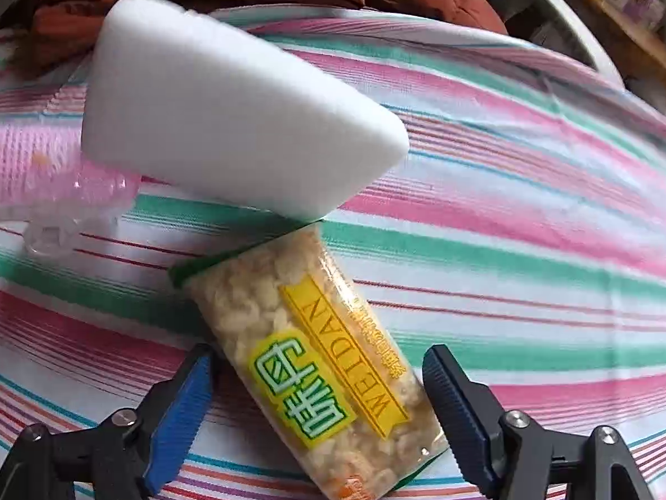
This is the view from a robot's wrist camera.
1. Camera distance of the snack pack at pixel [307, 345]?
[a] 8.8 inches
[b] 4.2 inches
[b] 4.2 inches
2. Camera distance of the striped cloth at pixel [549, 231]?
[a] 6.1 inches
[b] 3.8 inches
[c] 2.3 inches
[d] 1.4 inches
[a] 6.1 inches
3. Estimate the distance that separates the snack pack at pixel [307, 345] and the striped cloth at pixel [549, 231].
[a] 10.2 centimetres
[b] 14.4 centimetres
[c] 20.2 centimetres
[b] 14.4 centimetres
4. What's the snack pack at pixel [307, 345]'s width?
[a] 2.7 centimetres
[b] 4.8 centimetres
[b] 4.8 centimetres
